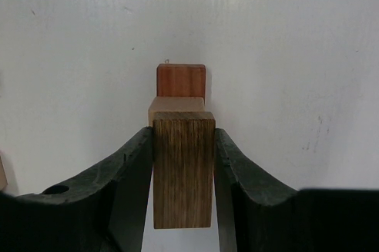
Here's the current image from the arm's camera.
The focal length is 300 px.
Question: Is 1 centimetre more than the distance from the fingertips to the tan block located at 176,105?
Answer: No.

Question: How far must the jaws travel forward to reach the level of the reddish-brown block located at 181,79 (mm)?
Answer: ~45 millimetres.

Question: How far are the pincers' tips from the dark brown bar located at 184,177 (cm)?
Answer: ~2.0 centimetres.

